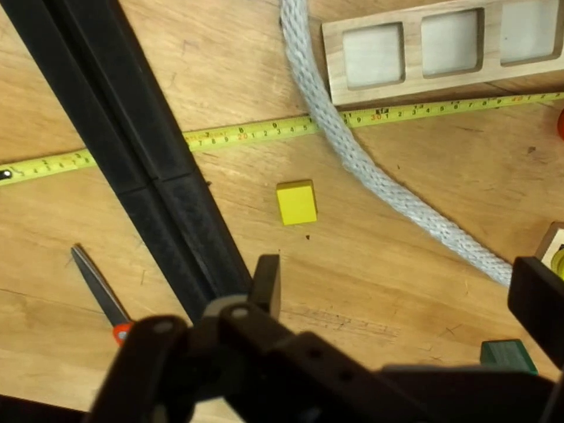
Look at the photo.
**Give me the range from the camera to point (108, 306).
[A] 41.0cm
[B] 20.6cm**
[A] 41.0cm

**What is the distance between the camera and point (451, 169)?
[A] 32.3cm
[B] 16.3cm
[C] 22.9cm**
[A] 32.3cm

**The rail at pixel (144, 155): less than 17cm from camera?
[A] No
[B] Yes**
[A] No

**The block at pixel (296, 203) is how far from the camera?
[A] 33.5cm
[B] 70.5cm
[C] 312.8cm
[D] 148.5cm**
[A] 33.5cm

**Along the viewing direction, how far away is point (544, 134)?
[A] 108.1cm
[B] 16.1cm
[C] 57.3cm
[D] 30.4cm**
[D] 30.4cm

